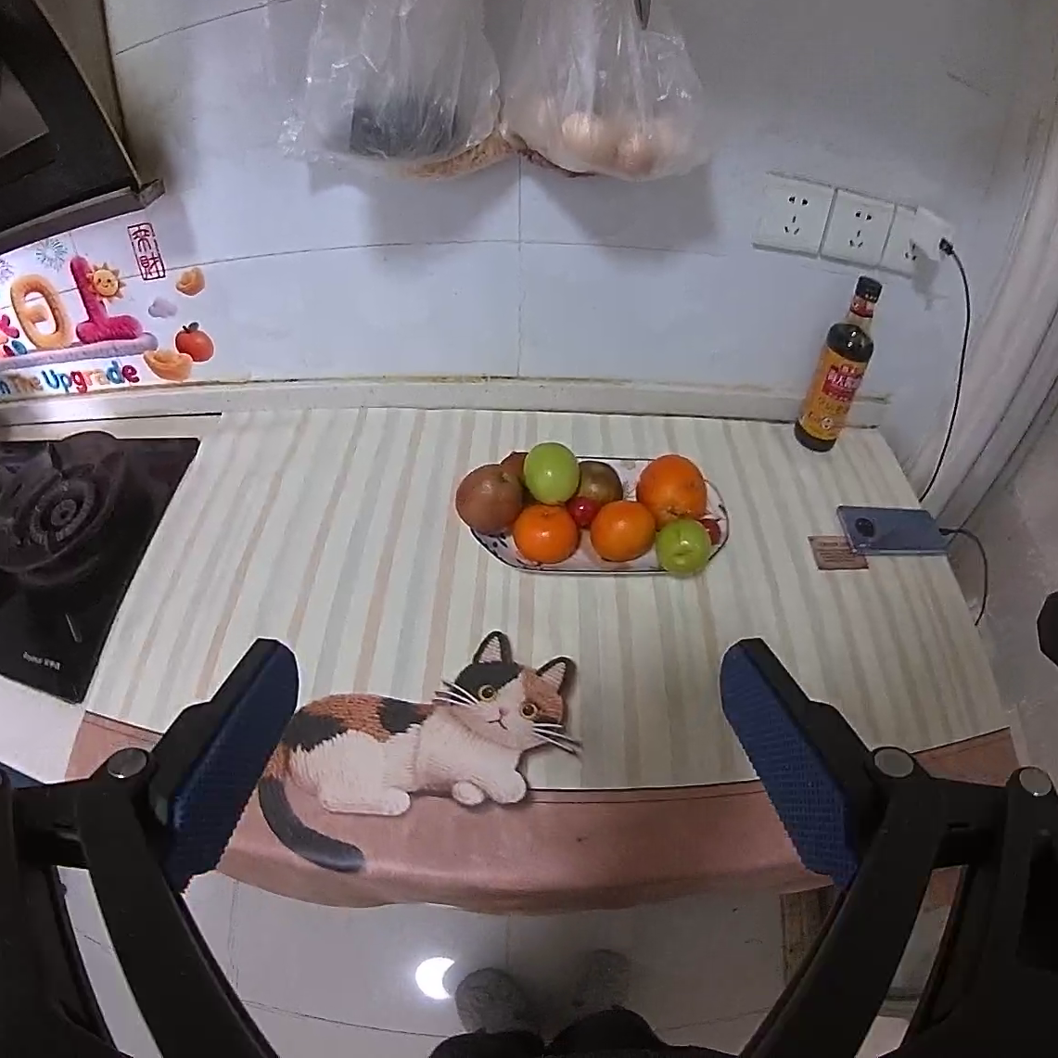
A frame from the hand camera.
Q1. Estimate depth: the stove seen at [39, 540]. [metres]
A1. Roughly 0.554m.

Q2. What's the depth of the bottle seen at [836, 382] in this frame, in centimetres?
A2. Roughly 61.9cm.

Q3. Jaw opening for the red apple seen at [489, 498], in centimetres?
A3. Best guess: 6.6cm.

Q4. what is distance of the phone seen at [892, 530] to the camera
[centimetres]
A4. Roughly 59.3cm.

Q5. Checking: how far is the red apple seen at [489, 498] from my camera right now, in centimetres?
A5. I'd say 54.2cm.

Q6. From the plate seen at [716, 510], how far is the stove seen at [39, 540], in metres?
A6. I'd say 0.842m.

